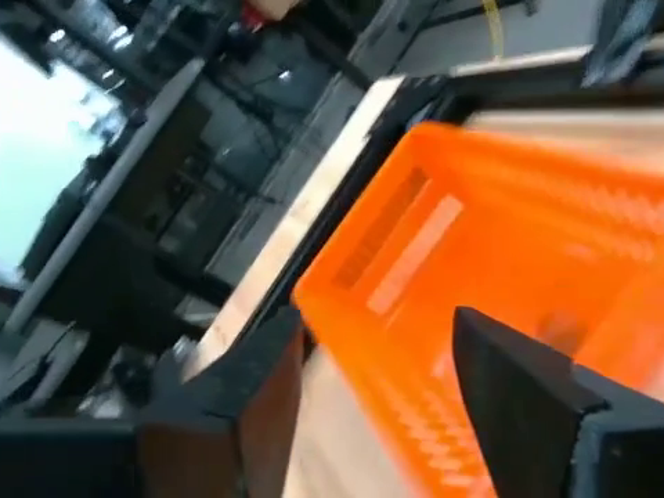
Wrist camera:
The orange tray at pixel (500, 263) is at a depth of 21.8 cm.
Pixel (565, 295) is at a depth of 18.3 cm.
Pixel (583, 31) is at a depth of 156.4 cm.
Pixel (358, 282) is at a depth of 25.2 cm.
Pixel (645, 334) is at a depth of 13.3 cm.
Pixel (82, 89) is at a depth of 246.9 cm.
